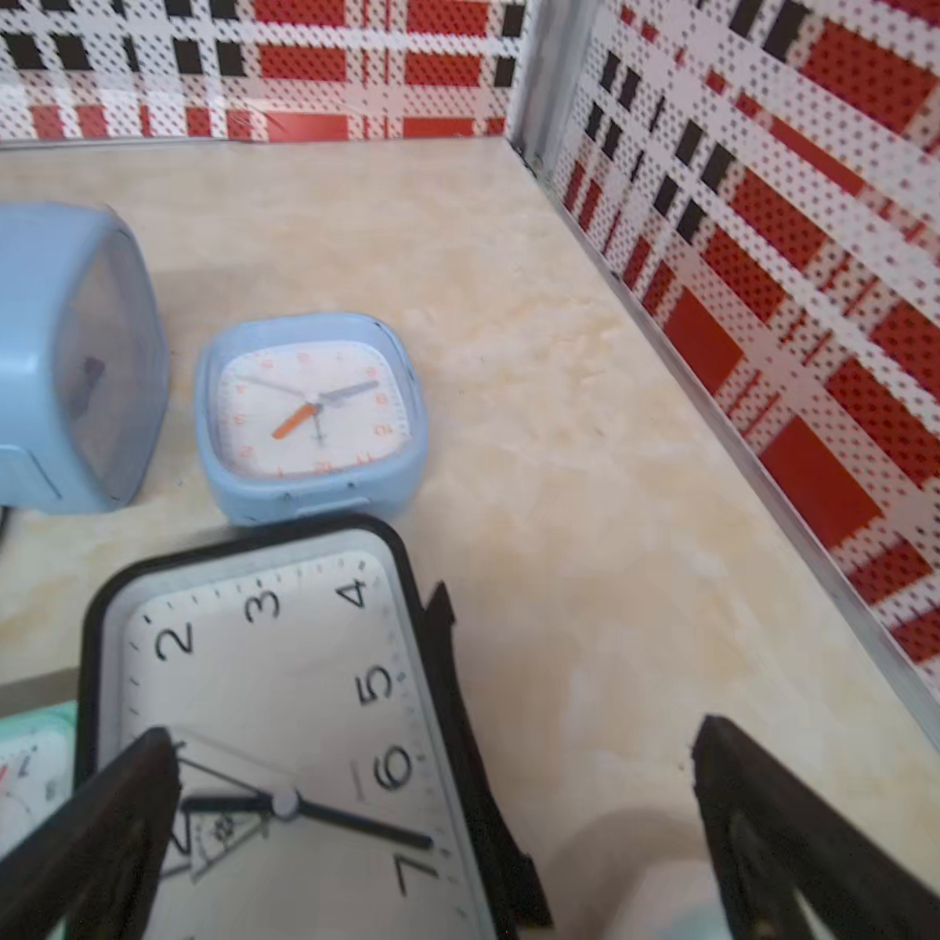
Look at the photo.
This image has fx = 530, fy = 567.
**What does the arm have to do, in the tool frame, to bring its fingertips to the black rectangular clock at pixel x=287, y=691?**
0.042 meters left / 0.038 meters down / 0.049 meters forward

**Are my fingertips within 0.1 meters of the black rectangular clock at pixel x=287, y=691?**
yep

